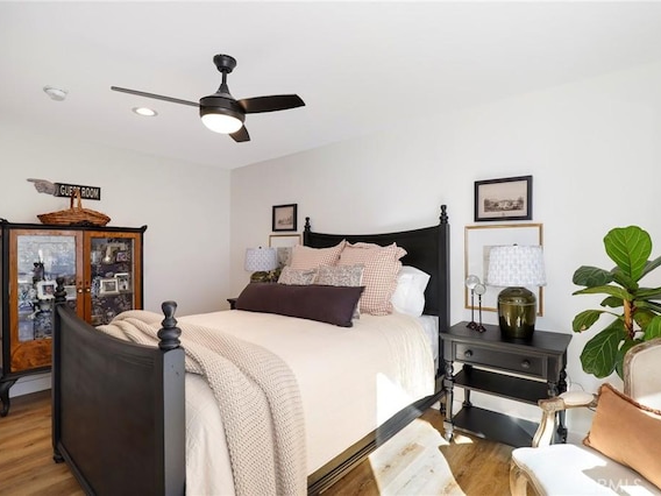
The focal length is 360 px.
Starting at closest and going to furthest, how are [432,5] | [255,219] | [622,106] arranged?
[432,5]
[622,106]
[255,219]

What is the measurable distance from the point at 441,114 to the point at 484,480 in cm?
259

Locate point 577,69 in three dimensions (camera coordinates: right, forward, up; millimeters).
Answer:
(1524, 2190, 1100)

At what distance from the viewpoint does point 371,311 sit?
266 centimetres

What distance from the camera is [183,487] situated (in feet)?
3.91

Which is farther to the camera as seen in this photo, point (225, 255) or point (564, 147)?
point (225, 255)

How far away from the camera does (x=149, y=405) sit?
1.28 metres

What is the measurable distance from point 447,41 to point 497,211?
128 cm

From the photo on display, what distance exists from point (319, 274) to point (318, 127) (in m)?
1.32

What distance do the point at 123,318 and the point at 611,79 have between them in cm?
344

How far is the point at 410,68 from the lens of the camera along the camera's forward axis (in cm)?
219

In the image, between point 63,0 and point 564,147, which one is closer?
point 63,0

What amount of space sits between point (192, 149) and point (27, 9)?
223 centimetres

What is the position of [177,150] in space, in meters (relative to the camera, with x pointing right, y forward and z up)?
(-1.65, 3.98, 1.05)

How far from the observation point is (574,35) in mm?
1840

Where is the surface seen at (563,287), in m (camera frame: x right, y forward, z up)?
(1.58, 2.41, -0.26)

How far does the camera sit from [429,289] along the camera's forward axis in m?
2.93

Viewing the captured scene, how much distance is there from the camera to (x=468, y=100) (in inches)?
105

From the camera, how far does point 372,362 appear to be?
6.55ft

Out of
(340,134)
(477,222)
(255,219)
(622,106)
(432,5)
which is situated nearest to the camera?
(432,5)

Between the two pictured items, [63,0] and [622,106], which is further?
[622,106]

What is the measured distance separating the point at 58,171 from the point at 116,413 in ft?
9.76

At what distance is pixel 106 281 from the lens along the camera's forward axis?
11.5ft
